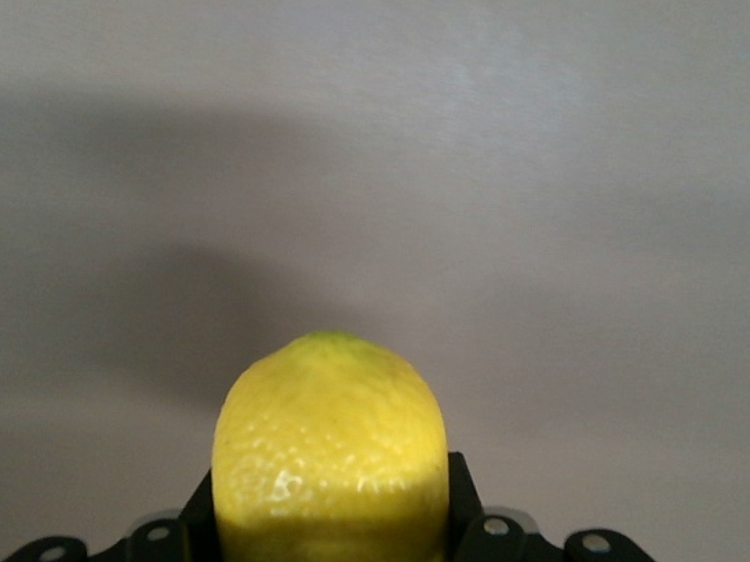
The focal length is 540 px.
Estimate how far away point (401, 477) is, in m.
0.109
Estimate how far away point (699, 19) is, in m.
0.234
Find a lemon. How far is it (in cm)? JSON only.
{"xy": [328, 455], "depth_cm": 10.6}
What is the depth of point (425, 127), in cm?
23.7
